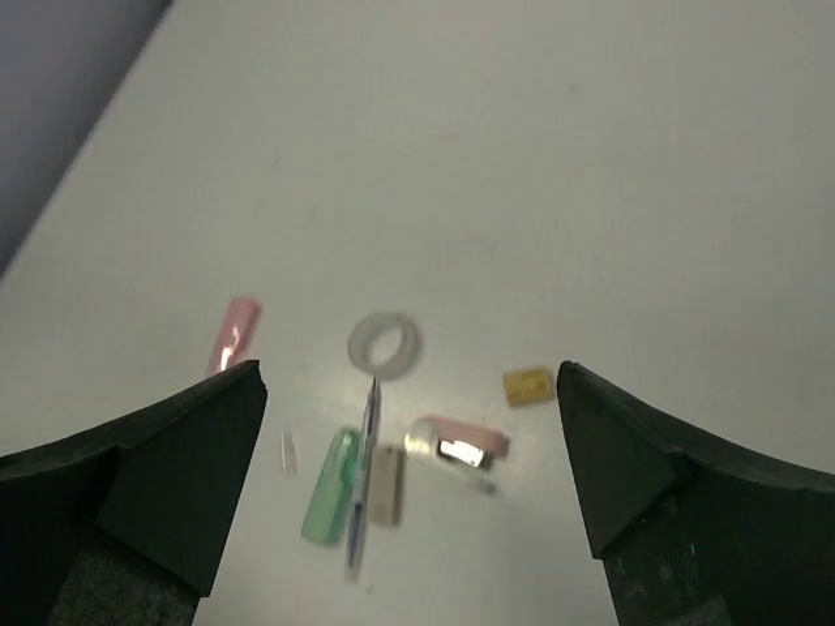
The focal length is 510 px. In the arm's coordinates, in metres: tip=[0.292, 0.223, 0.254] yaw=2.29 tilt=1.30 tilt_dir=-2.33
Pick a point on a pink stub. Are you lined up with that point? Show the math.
Pink stub: pixel (244, 309)
Spot straight below the gripper: (527, 467)
Offset right in the image: about -0.238 m
Offset up in the image: about 0.141 m
Image right, in the arm's axes = (cos(yaw), sin(yaw)) = (cos(2.29), sin(2.29)) = (-0.659, 0.752)
Image up, in the arm's axes = (-sin(yaw), cos(yaw)) = (-0.752, -0.659)
Move = offset right * image right + offset up * image up = -0.238 * (-0.659, 0.752) + 0.141 * (-0.752, -0.659) = (0.051, -0.272) m
Goal = tip + move = (0.292, 0.223) + (0.051, -0.272) = (0.343, -0.049) m
Length of the move = sqrt(0.051^2 + (-0.272)^2) = 0.277 m
Lined up (within 0.02 m)? 0.277 >= 0.02, so no
